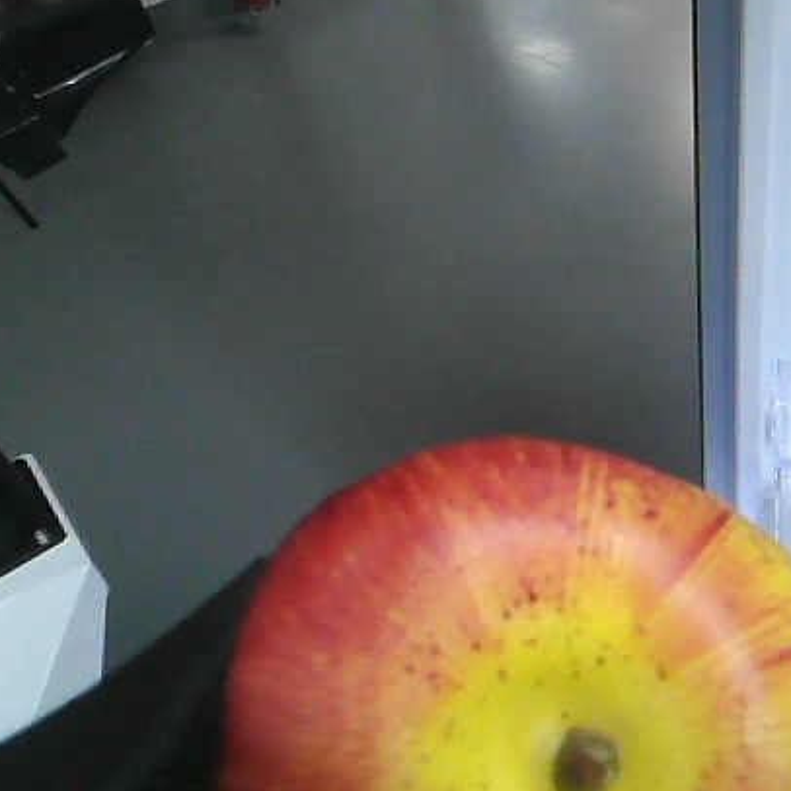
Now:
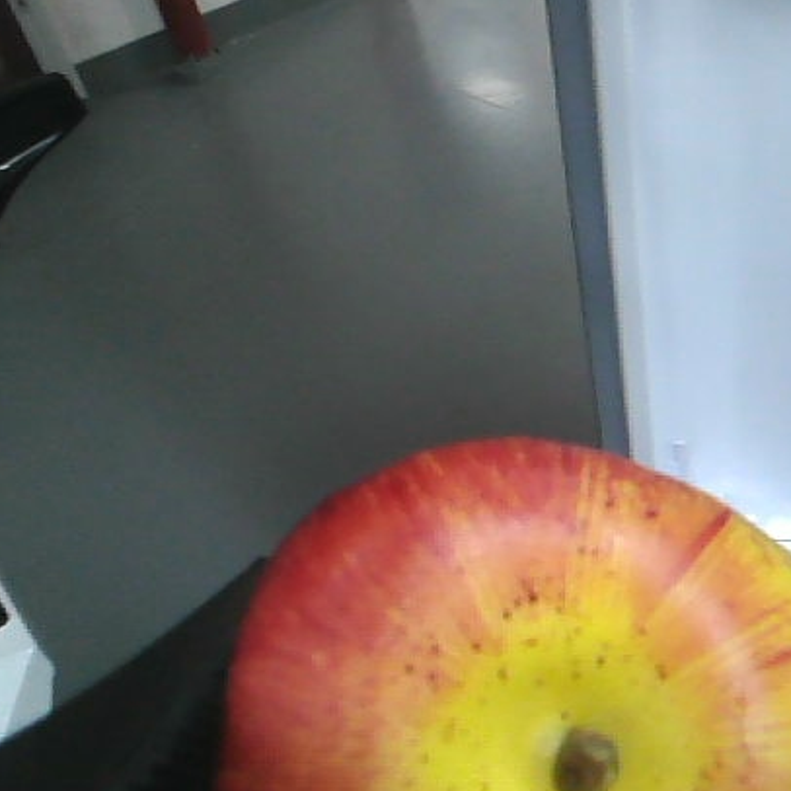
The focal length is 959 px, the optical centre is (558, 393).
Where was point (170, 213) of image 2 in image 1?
[229, 160]
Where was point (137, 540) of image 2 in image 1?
[196, 474]
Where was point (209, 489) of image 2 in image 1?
[266, 428]
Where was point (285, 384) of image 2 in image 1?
[341, 331]
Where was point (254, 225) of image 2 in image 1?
[312, 174]
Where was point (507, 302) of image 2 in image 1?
[562, 260]
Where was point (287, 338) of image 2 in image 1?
[343, 286]
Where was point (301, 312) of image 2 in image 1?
[357, 261]
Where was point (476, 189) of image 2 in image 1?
[533, 147]
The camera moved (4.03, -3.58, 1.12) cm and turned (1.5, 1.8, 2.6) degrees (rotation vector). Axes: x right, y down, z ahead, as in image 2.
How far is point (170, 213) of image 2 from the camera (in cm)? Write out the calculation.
Same point in image 1: (229, 160)
Lens distortion: small
With the camera's turn undone = (229, 160) rotated by (-1.5, -1.8, -2.6) degrees = (187, 200)
Shift in x = 187 - 170 = 17 px
Pixels from centre = 187 - 558 = -371 px
Depth = (focal length · move right - pixels from centre · move ahead) / shift = (959 · 4.03 - (-371) · 1.12) / 17 = (3864.77 - (-415.52)) / 17 = 4280.29 / 17 = 251.8 cm
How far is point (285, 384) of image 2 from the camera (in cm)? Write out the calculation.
Same point in image 1: (341, 331)
Lens distortion: small
With the camera's turn undone = (341, 331) rotated by (-1.5, -1.8, -2.6) degrees = (307, 366)
Shift in x = 307 - 285 = 22 px
Pixels from centre = 307 - 558 = -251 px
Depth = (focal length · move right - pixels from centre · move ahead) / shift = (959 · 4.03 - (-251) · 1.12) / 22 = (3864.77 - (-281.12)) / 22 = 4145.89 / 22 = 188.4 cm
